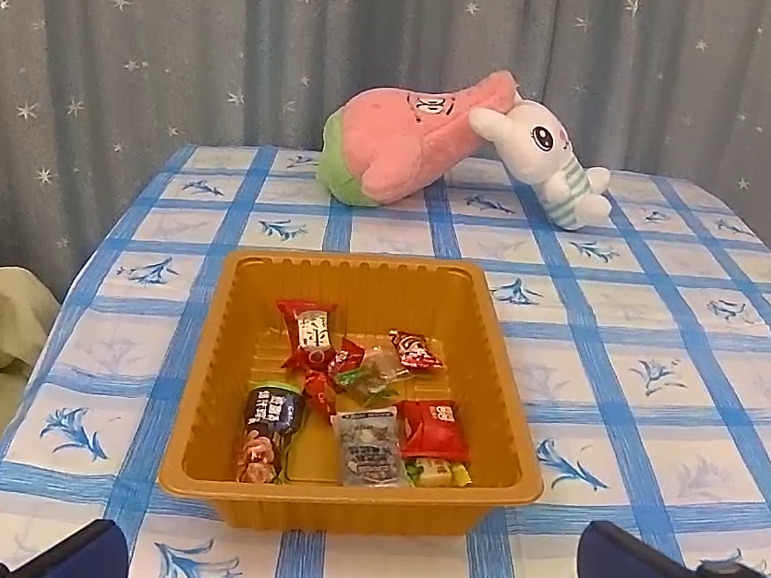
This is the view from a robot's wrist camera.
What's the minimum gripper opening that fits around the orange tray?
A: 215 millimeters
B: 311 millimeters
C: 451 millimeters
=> A
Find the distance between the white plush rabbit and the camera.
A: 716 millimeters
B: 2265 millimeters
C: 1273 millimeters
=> A
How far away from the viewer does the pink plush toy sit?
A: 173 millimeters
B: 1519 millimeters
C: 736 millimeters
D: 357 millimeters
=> C
